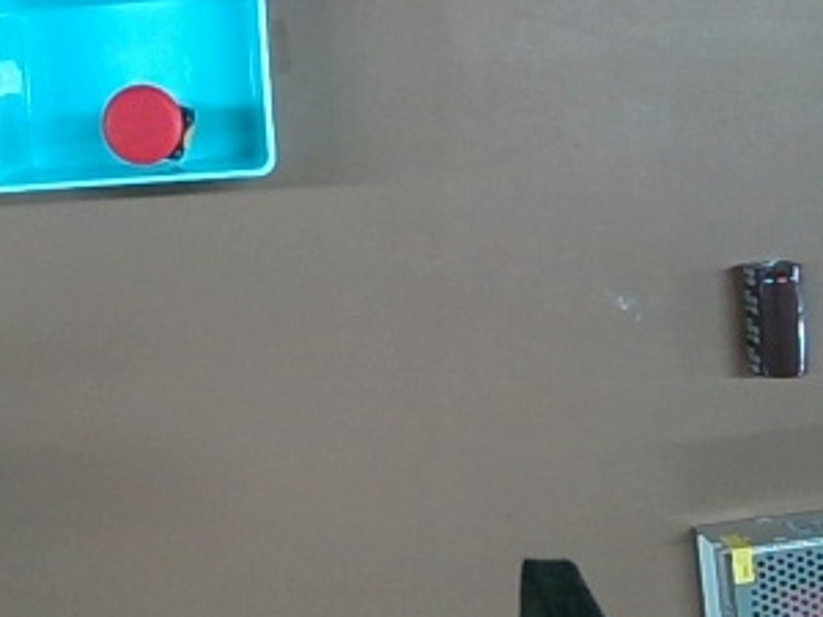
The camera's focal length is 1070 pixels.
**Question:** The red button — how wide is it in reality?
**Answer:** Roughly 3.9 cm

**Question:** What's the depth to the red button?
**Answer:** Roughly 50.7 cm

